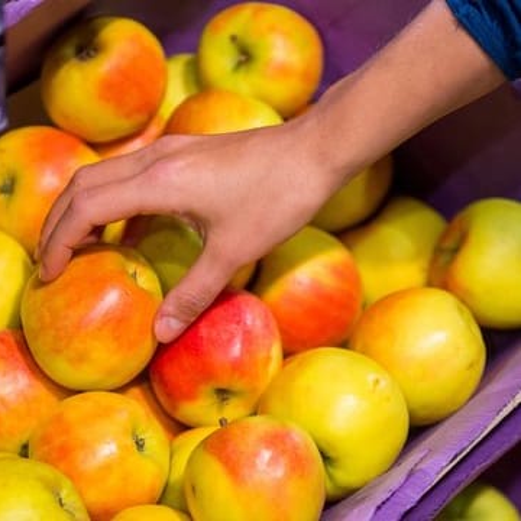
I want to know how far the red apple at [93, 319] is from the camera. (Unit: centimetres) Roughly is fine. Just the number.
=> 88
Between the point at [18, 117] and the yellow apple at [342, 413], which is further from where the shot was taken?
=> point at [18, 117]
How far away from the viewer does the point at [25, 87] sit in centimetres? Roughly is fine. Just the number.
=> 106
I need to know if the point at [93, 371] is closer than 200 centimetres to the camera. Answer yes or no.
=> Yes
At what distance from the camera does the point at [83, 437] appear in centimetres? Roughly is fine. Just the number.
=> 87
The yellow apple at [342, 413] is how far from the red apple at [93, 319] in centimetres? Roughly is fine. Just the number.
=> 13
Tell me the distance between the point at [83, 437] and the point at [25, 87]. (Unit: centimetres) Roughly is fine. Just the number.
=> 27
